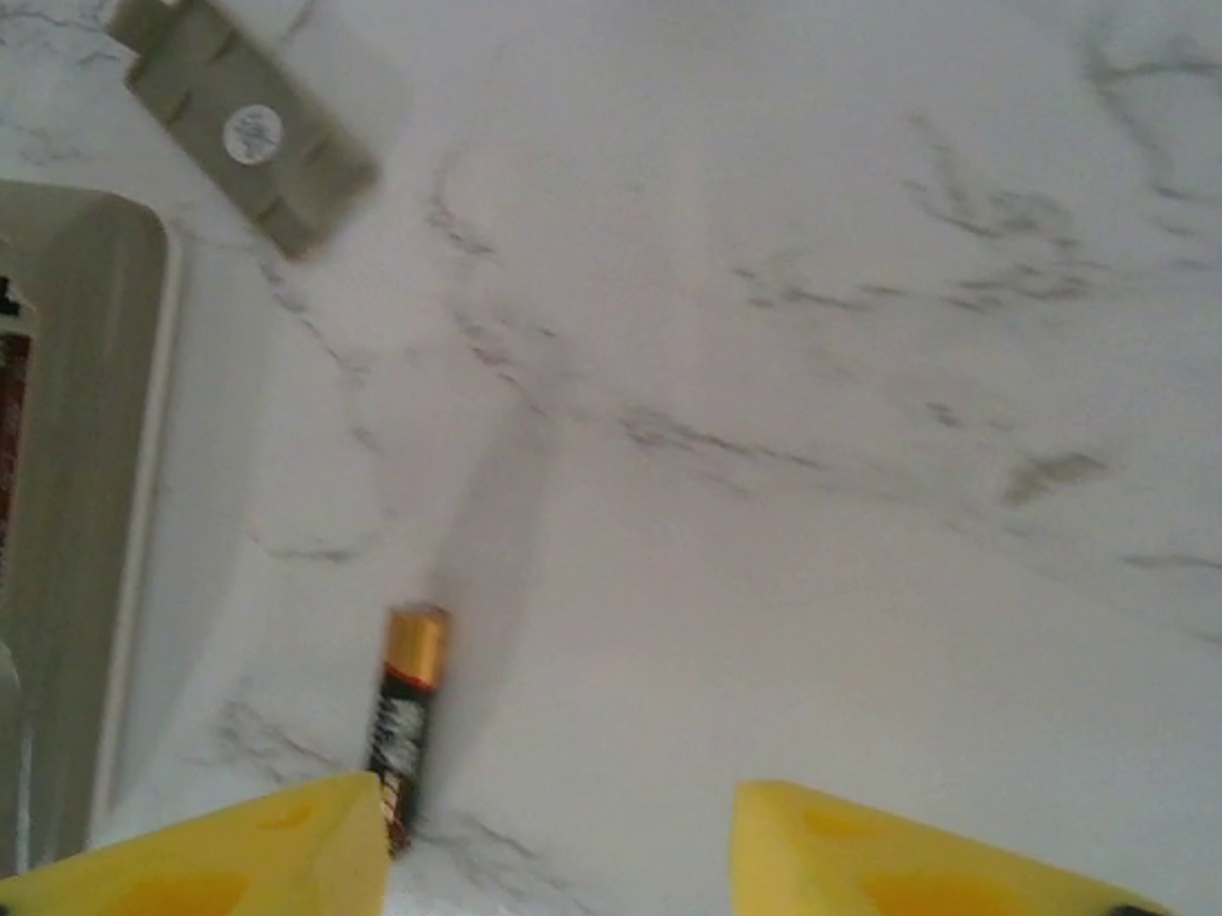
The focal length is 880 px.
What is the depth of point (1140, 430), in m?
0.12
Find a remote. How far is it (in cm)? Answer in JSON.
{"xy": [30, 519], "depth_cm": 15.4}
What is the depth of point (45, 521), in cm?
15.4
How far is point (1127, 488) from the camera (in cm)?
12.2
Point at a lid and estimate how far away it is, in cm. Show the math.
Location: (246, 126)
Edge pixels: (188, 152), (274, 65)
Apparent size = √((274 − 188)² + (152 − 65)²) = 122 px
True size ≈ 2.4 cm
Distance from the camera = focal length × true size / apparent size = 880 × 2.4 / 122 = 17.3 cm
